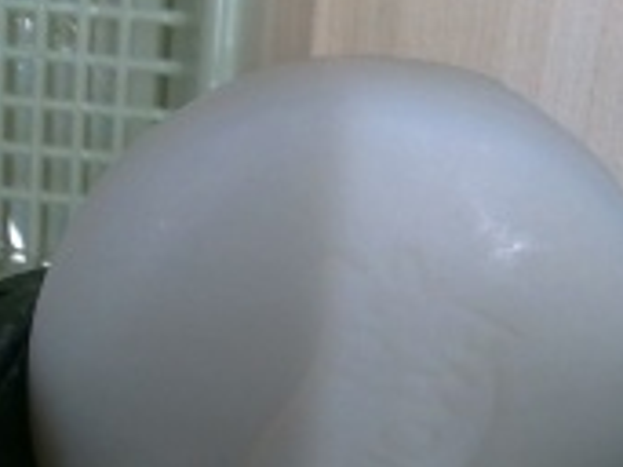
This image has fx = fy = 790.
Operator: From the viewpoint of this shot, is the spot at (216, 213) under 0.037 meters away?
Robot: Nope
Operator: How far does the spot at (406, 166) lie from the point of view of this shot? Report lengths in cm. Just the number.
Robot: 6.8
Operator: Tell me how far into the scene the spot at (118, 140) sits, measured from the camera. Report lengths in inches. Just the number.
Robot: 6.5
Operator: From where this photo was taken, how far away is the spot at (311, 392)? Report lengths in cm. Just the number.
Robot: 6.9
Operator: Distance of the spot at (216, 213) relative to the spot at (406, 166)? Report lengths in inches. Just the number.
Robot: 0.7
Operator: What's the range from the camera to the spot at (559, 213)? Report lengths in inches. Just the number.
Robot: 2.8
